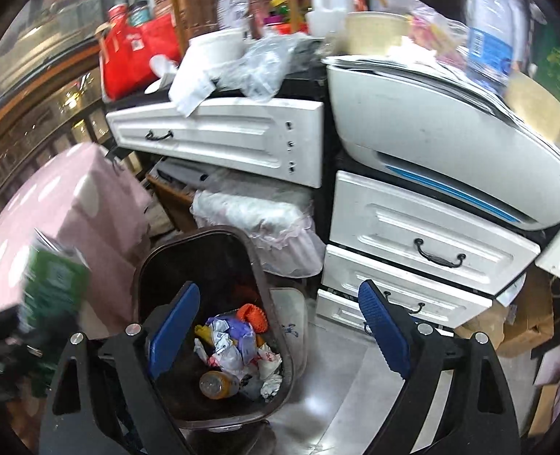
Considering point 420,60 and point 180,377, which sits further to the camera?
point 180,377

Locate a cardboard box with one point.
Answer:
[527,316]

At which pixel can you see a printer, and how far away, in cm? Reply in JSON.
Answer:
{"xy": [443, 133], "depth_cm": 18.0}

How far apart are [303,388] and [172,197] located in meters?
0.81

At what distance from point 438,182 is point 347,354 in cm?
65.1

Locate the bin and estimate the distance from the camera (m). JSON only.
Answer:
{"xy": [197, 274], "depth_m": 0.430}

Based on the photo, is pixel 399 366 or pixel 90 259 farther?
pixel 90 259

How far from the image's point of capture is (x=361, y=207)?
360 mm

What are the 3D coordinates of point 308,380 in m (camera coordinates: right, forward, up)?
(0.096, 0.618, -0.510)

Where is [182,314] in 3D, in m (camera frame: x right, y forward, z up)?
(-0.042, 0.086, -0.038)

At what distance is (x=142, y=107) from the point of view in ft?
1.44

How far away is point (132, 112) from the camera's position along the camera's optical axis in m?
0.46

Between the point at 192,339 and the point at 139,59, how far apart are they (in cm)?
75.4

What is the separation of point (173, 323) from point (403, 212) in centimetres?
34.7

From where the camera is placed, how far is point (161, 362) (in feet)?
0.20

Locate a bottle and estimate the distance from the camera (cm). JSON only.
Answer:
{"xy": [218, 383], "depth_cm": 34.5}

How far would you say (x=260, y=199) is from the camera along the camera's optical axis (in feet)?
1.62

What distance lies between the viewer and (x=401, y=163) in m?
0.26

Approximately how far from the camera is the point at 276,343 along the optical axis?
9.53 inches

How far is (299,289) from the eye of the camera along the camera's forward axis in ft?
2.17

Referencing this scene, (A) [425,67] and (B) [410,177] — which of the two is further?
(B) [410,177]
